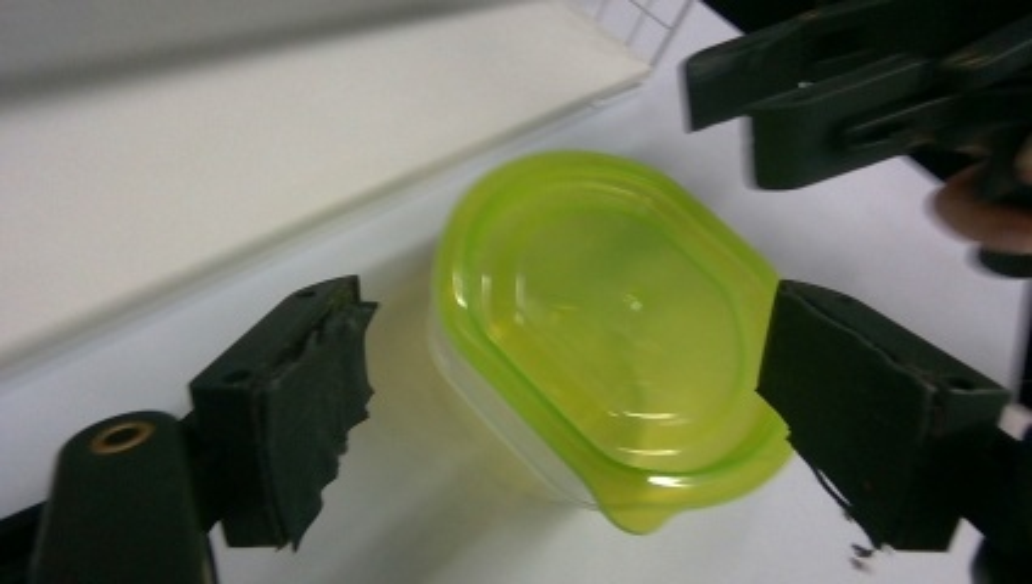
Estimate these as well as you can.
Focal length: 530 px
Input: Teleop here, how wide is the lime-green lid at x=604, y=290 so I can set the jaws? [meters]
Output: 0.101 m
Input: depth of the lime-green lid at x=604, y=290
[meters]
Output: 0.146 m
